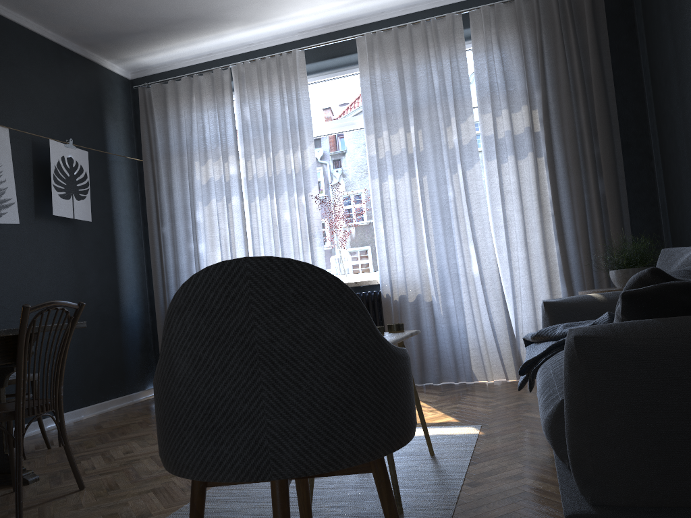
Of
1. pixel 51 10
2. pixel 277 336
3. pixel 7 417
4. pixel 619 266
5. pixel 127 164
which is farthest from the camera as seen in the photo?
pixel 127 164

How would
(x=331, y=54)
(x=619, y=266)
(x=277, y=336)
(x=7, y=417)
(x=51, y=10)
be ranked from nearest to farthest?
(x=277, y=336)
(x=7, y=417)
(x=619, y=266)
(x=51, y=10)
(x=331, y=54)

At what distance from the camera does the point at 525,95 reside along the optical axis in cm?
439

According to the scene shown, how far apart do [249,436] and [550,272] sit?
3.50 meters

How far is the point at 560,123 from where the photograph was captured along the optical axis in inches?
170

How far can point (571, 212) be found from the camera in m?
4.29

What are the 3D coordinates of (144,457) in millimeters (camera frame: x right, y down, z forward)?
(-1029, 970, 3067)

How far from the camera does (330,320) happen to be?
124 centimetres

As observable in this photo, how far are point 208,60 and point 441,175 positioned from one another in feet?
7.93

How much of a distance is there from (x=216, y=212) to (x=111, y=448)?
235 cm

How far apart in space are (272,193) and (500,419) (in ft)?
8.81

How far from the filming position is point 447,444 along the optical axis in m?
2.71

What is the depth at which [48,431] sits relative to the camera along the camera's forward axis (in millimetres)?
4140

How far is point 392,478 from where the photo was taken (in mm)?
1952

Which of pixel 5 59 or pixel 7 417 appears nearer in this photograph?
pixel 7 417

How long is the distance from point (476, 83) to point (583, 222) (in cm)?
130

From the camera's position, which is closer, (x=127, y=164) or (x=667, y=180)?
(x=667, y=180)

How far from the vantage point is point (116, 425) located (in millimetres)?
4110

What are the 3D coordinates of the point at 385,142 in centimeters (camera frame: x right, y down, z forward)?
(32, -99, 470)

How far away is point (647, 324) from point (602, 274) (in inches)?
125

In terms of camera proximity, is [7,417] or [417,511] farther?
[7,417]

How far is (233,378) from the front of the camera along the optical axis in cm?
122

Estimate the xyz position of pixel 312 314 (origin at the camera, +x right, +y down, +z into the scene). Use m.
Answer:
(-0.07, 0.09, 1.22)
